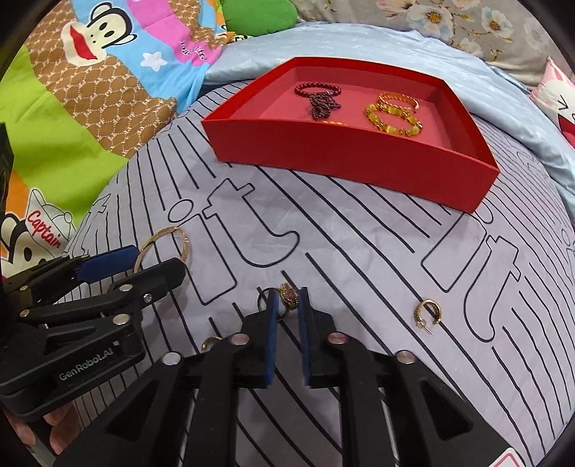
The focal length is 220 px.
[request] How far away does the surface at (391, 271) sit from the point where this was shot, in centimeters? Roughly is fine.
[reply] 13 centimeters, roughly.
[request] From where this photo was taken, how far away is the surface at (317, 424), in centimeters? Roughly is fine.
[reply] Its depth is about 9 centimeters.
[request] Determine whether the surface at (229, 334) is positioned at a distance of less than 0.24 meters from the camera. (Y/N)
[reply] Y
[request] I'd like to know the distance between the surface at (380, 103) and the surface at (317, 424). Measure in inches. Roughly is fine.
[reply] Roughly 13 inches in a straight line.
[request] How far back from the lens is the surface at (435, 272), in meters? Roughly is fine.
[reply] Roughly 0.12 meters from the viewpoint.
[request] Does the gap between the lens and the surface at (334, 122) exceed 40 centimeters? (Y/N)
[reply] N
